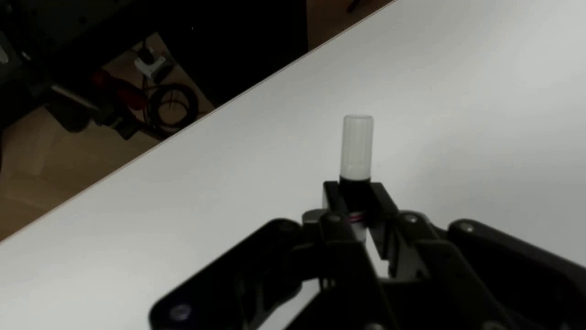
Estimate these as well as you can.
The point at <260, 224>: more than 20 inches from the lens or not?
A. Yes
B. No
B. No
Compute the depth of the point at <491, 82> in camera coordinates.
A. 11 inches
B. 2 inches
C. 6 inches
D. 4 inches
A. 11 inches
How far away from the viewer does the point at <160, 174> sit?
A. 11 inches
B. 21 inches
C. 39 inches
A. 11 inches
Checking: how far is the point at <139, 193> from my camera right now?
A. 21 inches
B. 39 inches
C. 6 inches
D. 11 inches
D. 11 inches
Please compute the straight-line distance between the point at <260, 224> and the point at <296, 167>.
A. 6 inches
B. 4 inches
C. 10 inches
D. 2 inches
D. 2 inches
